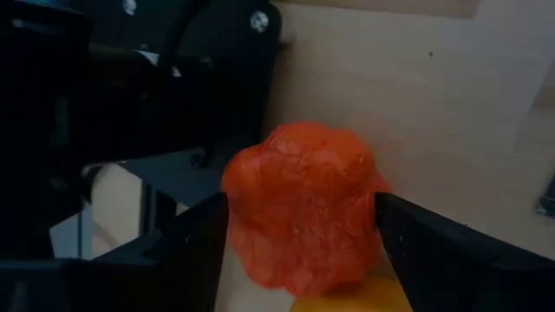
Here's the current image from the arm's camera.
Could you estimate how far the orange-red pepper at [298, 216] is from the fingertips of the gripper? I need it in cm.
0.5 cm

